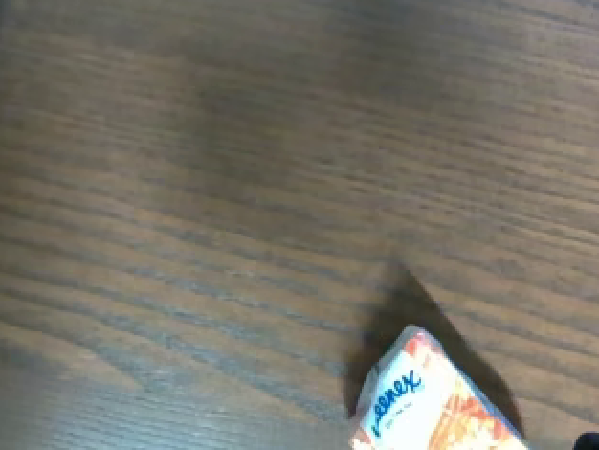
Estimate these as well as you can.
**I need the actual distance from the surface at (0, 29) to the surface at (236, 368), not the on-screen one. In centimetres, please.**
about 17.9 cm

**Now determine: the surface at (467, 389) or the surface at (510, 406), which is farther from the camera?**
the surface at (510, 406)

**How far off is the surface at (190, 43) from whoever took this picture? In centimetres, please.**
about 27.2 cm

